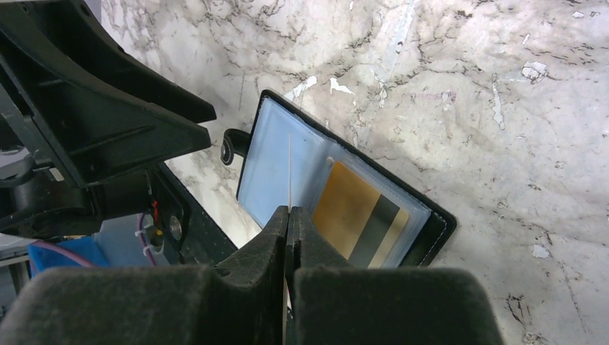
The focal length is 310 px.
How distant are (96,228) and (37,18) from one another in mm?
245

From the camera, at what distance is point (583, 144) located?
0.376 feet

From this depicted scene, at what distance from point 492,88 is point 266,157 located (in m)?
0.147

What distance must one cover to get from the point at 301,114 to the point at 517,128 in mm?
126

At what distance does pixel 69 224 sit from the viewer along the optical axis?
32.7 centimetres

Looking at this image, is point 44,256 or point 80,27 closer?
point 80,27

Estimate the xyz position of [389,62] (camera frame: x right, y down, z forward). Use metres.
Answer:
(0.044, -0.059, 0.163)

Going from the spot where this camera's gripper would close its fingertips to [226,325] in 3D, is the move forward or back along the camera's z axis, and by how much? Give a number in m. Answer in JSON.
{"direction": "back", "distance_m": 0.107}

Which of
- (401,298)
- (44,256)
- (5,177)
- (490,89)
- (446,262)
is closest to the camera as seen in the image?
(401,298)

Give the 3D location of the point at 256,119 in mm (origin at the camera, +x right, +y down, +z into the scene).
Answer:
(-38, -42, 236)

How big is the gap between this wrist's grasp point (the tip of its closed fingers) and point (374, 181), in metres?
0.048

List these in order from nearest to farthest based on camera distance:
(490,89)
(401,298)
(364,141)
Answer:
(401,298) < (490,89) < (364,141)

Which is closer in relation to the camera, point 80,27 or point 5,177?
point 80,27

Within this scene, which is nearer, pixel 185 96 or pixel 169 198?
pixel 185 96

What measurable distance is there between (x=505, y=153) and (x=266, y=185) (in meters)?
0.153

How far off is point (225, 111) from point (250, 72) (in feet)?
0.164

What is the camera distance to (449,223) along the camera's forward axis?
5.90 inches

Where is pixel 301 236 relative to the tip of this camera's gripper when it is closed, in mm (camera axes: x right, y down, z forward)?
(5, 2, -47)

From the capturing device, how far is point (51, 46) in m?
0.163

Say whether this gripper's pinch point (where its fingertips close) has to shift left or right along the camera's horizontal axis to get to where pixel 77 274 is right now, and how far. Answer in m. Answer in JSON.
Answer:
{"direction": "left", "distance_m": 0.018}

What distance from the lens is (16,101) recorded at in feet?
0.547

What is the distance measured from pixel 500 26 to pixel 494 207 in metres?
0.076

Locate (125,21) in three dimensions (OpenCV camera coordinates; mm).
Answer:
(-244, -206, 414)

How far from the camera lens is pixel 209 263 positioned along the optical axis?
33.8 cm

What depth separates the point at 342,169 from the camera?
0.588 feet

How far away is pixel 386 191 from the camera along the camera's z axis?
16.1cm

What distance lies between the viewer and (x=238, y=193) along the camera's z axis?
262 mm
